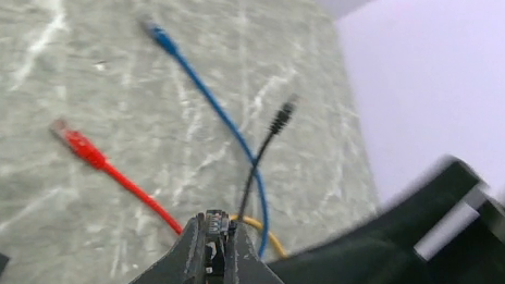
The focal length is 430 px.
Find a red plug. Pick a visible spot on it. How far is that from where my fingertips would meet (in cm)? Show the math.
Where the fingertips would meet: pixel (220, 229), depth ≈ 14.9 cm
Red plug: pixel (73, 138), depth ≈ 29.3 cm
Ahead = object depth - fingertip depth = 29.3 - 14.9 = 14.4 cm
Right of the fingertips ≈ -10.7 cm
Down from the fingertips ≈ -4.5 cm
Straight-line distance = √(ahead² + right² + down²) = √(14.4² + (-10.7)² + (-4.5)²) = 18.5 cm
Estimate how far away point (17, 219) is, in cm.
25.4
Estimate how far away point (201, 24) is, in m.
0.470
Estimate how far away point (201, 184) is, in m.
0.399
